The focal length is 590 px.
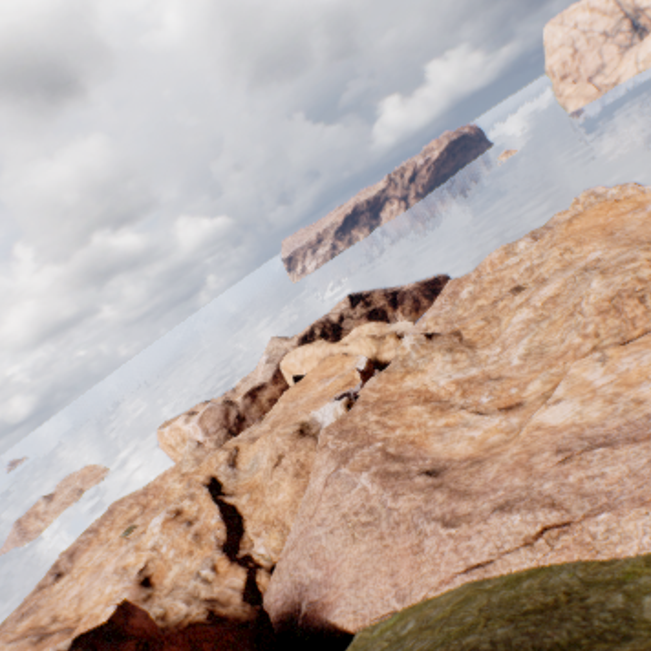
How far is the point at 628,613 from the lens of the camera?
50.3 ft

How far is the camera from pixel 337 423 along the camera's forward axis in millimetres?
42563

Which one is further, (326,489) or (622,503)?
(326,489)

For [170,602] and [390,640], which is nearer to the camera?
[390,640]

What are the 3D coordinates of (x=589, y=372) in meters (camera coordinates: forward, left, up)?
(29.06, -12.89, -2.46)

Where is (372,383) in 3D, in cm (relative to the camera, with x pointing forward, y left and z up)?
(4806, -372, -499)

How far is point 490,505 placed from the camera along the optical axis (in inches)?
957

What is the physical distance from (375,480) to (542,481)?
10.4 metres

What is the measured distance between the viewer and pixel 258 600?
3408 centimetres

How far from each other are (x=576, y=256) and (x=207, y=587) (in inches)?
1418

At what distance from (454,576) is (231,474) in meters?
32.7

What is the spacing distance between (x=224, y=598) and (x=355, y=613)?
35.7 feet

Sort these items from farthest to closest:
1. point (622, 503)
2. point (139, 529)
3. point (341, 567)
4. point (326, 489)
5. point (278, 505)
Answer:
point (139, 529) > point (278, 505) > point (326, 489) > point (341, 567) > point (622, 503)

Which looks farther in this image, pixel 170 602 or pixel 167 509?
pixel 167 509

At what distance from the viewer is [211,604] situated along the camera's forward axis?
34.0m

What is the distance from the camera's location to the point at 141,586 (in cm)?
4187

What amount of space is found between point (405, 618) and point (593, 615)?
952 centimetres

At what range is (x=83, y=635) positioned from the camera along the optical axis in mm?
22089

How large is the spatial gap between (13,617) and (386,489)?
44.7 meters

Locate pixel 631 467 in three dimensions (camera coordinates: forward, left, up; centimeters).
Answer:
(2103, -1094, -520)

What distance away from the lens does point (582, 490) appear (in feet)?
71.4

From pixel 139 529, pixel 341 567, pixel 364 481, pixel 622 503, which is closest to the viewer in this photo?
pixel 622 503

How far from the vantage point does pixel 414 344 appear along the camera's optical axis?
4686cm
